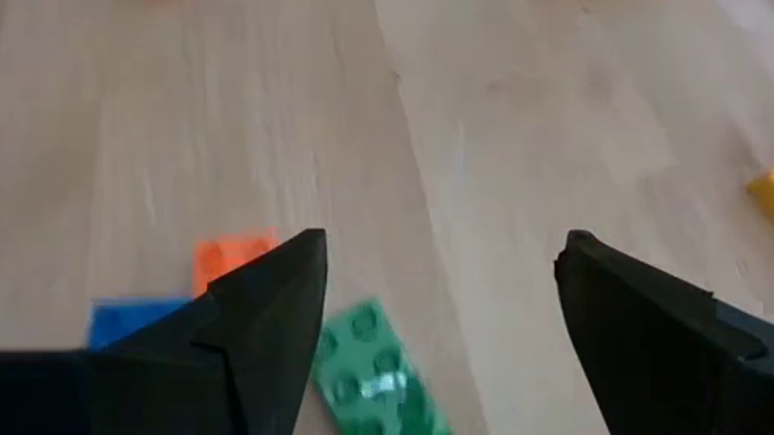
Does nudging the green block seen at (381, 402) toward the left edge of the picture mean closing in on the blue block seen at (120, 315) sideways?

Yes.

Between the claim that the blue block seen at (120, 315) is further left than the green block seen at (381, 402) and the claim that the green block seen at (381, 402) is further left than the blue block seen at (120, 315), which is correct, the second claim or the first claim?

The first claim.

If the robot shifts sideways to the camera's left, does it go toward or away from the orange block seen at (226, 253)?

Toward.

